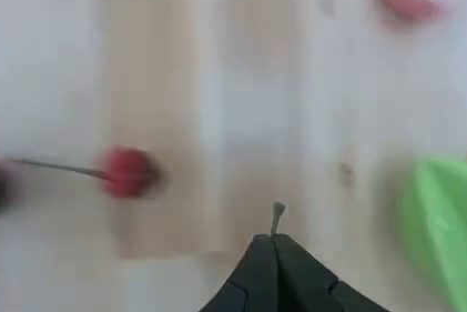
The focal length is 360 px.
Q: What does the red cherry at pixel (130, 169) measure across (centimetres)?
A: roughly 2.0 centimetres
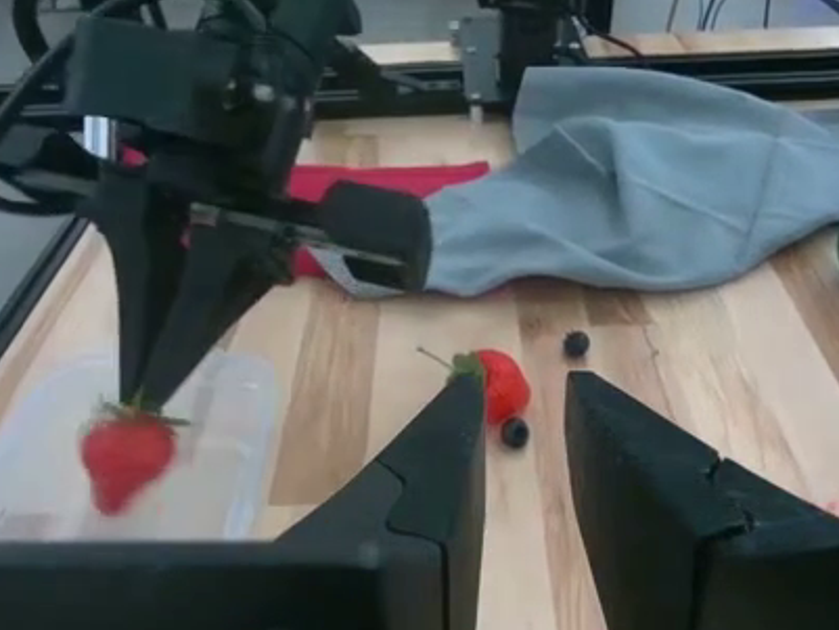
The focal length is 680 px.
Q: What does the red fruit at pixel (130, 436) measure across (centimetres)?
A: roughly 3.3 centimetres
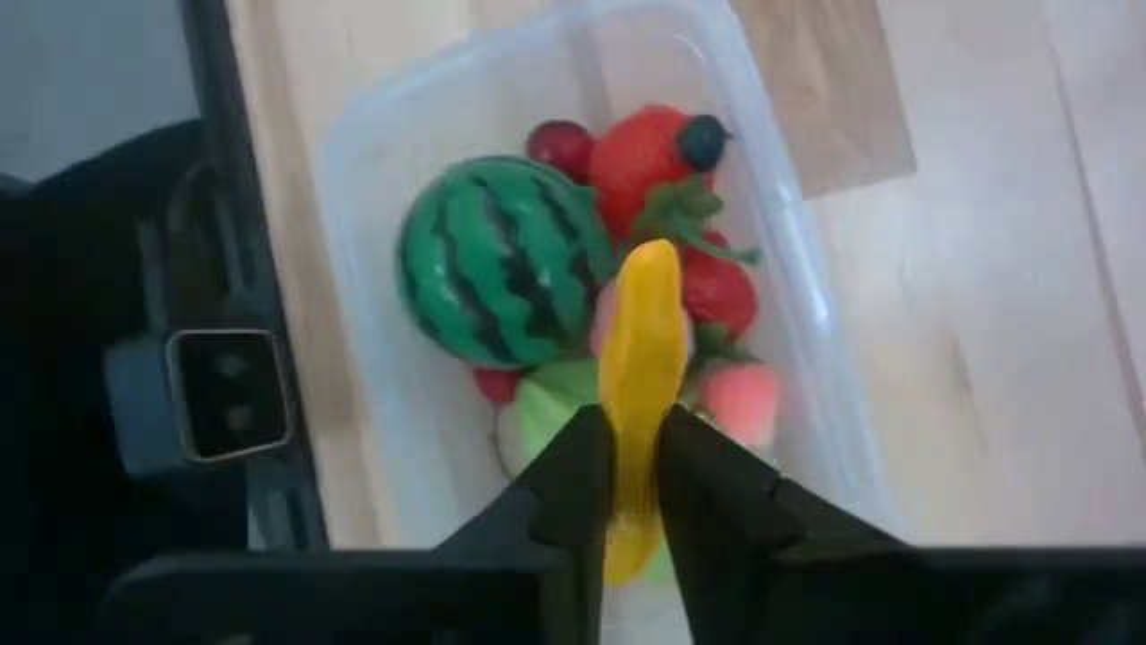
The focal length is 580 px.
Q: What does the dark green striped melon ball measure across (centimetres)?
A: roughly 5.3 centimetres
